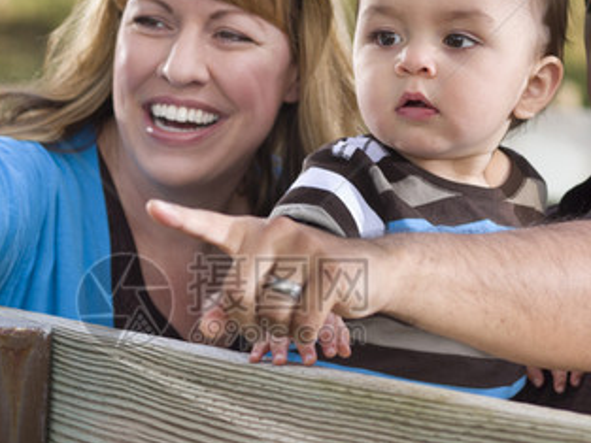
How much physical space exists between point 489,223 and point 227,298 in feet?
2.20

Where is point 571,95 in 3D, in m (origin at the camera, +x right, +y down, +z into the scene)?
(1.03, -0.47, 5.87)

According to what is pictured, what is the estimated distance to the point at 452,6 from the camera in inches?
76.8

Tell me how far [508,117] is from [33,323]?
75 centimetres

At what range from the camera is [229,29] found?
2.36 metres

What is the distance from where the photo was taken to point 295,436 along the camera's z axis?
4.76 ft

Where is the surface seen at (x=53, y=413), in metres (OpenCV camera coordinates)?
(-0.26, 0.21, 1.62)

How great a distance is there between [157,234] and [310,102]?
0.32 metres

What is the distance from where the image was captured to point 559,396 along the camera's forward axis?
2.01m

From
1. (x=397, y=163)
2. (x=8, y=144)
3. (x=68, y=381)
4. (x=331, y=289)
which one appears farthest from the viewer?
(x=8, y=144)

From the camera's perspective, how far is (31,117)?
2.51m

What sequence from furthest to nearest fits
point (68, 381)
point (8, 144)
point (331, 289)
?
point (8, 144) > point (68, 381) > point (331, 289)

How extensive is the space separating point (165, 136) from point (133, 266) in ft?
0.67

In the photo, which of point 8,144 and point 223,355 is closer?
point 223,355

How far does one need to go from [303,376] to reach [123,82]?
103cm

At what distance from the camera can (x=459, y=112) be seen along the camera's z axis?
1923 mm

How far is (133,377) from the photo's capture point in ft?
5.08

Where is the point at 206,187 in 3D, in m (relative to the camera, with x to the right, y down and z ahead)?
(-0.14, -0.05, 2.40)

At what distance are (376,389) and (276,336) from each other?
121 mm

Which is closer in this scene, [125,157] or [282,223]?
[282,223]

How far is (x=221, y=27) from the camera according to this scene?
236 centimetres

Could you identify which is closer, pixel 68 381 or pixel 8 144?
pixel 68 381

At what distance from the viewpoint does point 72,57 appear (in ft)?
8.45
